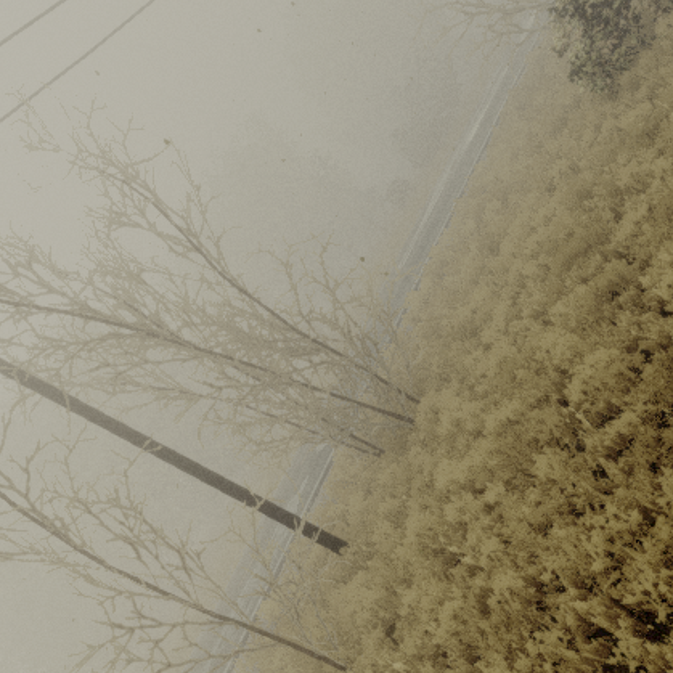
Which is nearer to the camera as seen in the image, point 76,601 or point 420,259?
point 420,259

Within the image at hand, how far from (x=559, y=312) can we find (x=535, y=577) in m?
4.24

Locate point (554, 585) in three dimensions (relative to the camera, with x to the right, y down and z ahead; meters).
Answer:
(2.36, 2.69, 5.28)

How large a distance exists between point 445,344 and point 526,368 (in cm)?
519

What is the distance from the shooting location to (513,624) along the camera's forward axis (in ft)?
16.8

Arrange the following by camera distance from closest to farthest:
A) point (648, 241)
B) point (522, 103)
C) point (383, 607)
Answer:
point (648, 241) < point (383, 607) < point (522, 103)

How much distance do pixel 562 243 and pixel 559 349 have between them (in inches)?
107

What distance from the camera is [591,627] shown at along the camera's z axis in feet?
14.7

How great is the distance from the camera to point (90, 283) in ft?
29.9

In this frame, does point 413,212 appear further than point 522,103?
Yes

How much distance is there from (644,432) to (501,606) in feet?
7.83

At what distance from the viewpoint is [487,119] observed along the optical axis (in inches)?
1030

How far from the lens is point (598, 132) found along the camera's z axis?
11296 mm

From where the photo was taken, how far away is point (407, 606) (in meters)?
6.92

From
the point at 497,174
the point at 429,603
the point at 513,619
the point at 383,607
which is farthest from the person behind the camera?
the point at 497,174

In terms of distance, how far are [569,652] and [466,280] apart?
411 inches

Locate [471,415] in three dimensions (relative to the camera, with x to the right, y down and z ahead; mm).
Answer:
(2338, 1390, 8757)

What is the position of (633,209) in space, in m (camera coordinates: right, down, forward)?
(4.51, -1.88, 7.99)

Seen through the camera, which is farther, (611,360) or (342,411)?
(342,411)

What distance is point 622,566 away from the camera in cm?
433
